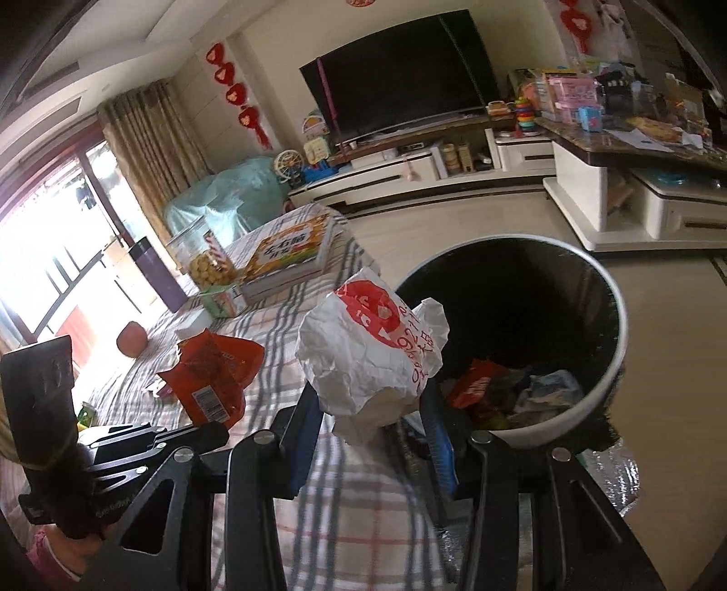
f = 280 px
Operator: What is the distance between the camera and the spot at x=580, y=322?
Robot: 19.9 cm
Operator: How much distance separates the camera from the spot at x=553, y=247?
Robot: 20.7 cm
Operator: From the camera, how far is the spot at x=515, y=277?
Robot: 25.0 cm
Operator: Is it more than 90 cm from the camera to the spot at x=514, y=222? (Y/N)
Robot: Y
